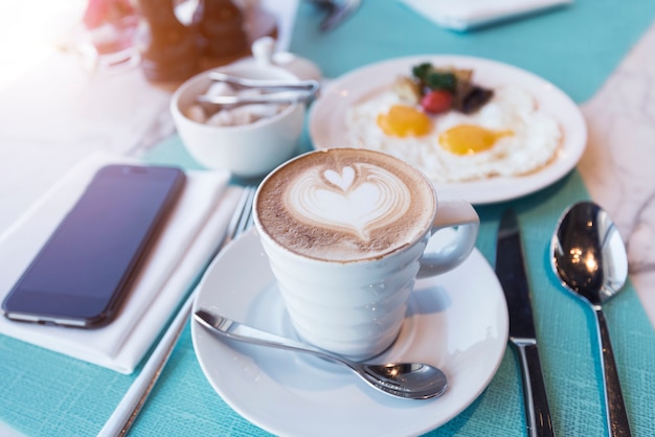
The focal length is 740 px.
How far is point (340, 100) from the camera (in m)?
0.653
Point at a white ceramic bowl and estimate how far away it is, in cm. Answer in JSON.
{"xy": [239, 138], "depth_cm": 54.3}
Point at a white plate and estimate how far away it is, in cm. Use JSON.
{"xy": [486, 77], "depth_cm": 67.2}
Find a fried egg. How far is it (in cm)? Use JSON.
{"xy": [459, 136], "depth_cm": 59.5}
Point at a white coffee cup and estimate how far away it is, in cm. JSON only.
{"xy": [356, 243], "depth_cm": 40.1}
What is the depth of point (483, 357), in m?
0.415
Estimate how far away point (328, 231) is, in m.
0.408
